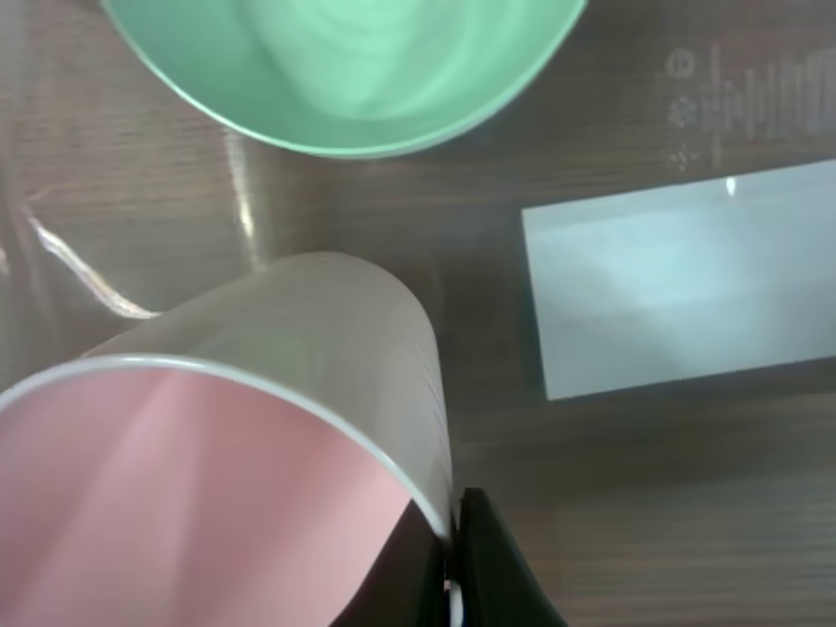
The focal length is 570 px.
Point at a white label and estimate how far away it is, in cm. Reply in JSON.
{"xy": [709, 277], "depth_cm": 20.3}
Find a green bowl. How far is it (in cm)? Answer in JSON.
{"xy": [350, 51], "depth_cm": 17.3}
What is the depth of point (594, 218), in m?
0.20
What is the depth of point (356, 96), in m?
0.18
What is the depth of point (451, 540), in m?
0.08
